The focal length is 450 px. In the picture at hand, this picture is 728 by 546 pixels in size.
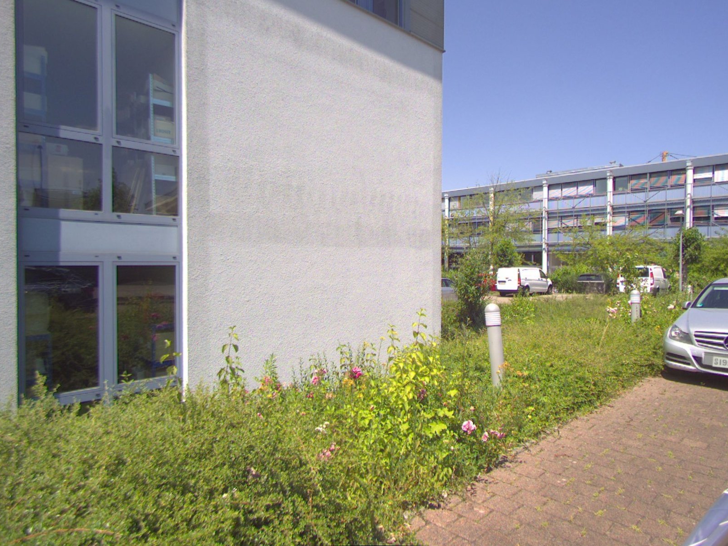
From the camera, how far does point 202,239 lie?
6.68 m

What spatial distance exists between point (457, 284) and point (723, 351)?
1058 cm

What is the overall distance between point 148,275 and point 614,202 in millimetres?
40825

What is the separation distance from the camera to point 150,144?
250 inches

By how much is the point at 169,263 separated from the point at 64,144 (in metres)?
2.13

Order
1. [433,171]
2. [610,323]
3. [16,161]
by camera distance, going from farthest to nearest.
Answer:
[433,171]
[610,323]
[16,161]

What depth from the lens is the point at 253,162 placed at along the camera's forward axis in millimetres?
7175

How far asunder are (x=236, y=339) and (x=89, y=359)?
5212 mm

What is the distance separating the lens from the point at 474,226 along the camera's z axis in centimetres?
4298

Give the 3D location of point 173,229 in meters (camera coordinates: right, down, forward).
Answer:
(-2.73, -0.60, 6.54)

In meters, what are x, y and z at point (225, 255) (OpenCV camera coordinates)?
(-2.10, -0.25, 6.93)

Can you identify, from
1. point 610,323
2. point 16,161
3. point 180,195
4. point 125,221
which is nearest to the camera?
point 16,161

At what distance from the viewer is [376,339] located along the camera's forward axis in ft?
29.5

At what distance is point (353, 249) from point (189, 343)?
3340 millimetres

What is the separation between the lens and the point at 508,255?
31.9 meters

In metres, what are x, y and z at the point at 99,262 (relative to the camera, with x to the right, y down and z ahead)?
(-3.42, -0.13, 5.95)

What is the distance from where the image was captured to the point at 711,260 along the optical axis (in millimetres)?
26852

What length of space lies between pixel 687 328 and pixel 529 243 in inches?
1639

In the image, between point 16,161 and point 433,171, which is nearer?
point 16,161

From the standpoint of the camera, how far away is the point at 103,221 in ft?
19.6

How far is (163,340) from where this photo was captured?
6.72 m

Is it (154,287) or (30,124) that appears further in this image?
(154,287)
